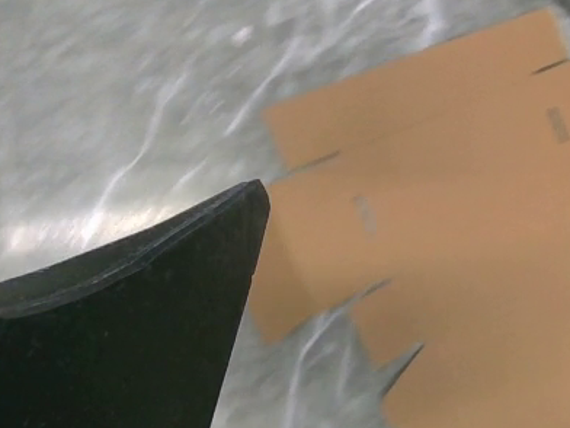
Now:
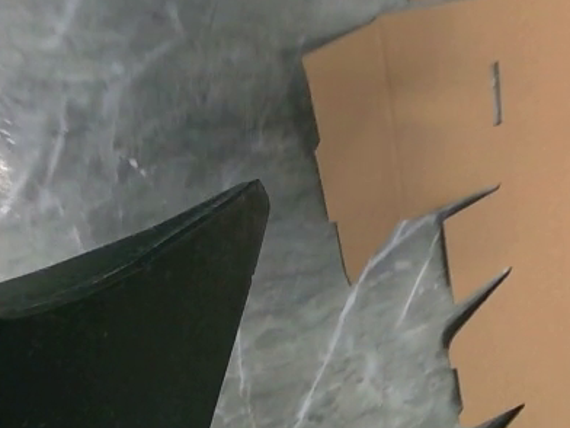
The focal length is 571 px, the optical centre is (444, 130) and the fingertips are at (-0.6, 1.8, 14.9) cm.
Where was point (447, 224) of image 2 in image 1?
[355, 312]
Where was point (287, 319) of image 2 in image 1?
[251, 396]
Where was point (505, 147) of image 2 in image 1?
[384, 250]
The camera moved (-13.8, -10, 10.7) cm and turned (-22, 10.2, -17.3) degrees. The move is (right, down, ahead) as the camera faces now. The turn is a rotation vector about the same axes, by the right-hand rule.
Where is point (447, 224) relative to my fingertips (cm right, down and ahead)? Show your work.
Match in image 1: (355, 312)
Lens distortion: small
With the camera's turn undone = (355, 312) rotated by (22, -10.2, 17.3) degrees = (234, 42)
Disparity in x = 234 - 447 = -213 px
Pixels from centre = 234 - 444 = -210 px
Depth = (focal length * move right - pixels from centre * move ahead) / disparity = (571 * (-13.8) - (-210) * 10.7) / (-213) = (-7879.8 - (-2247)) / (-213) = -5632.8 / (-213) = 26.4 cm
Right of the camera = (x - centre x) * depth / focal length = (447 - 444) * 26.4 / 571 = 0.1 cm
Down from the camera = (y - centre y) * depth / focal length = (224 - 130) * 26.4 / 571 = 4.3 cm
Offset = (right, down, depth) - fingertips = (0.1, 4.3, 26.4) - (-0.6, 1.8, 14.9) = (0.7, 2.5, 11.5) cm
Between the fingers? no
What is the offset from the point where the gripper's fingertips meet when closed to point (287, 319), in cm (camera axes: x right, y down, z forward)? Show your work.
Match in image 1: (251, 396)
Lens distortion: small
With the camera's turn undone = (251, 396) rotated by (22, -10.2, 17.3) degrees = (110, 91)
Disparity in y = 91 - 319 = -228 px
Pixels from centre = 91 - 130 = -39 px
Depth = (focal length * move down - pixels from centre * move ahead) / disparity = (571 * (-10) - (-39) * 10.7) / (-228) = (-5710 - (-417.3)) / (-228) = -5292.7 / (-228) = 23.2 cm
Right of the camera = (x - centre x) * depth / focal length = (287 - 444) * 23.2 / 571 = -6.4 cm
Down from the camera = (y - centre y) * depth / focal length = (319 - 130) * 23.2 / 571 = 7.7 cm
Offset = (right, down, depth) - fingertips = (-6.4, 7.7, 23.2) - (-0.6, 1.8, 14.9) = (-5.8, 5.9, 8.3) cm
Between the fingers? no
